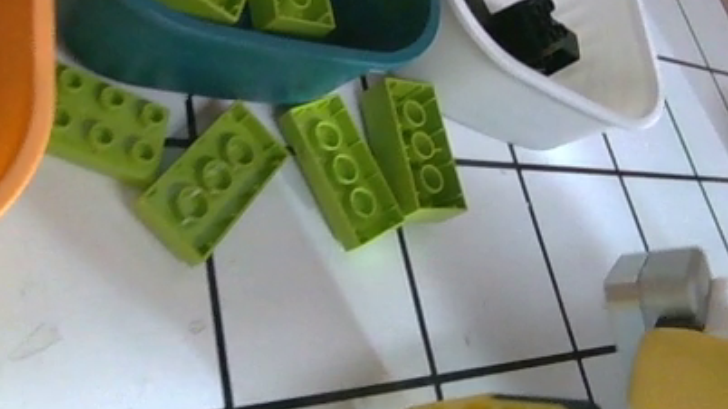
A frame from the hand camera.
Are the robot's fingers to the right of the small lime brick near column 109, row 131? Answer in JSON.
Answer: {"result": true}
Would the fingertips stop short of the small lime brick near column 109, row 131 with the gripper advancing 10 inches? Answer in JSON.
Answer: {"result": false}
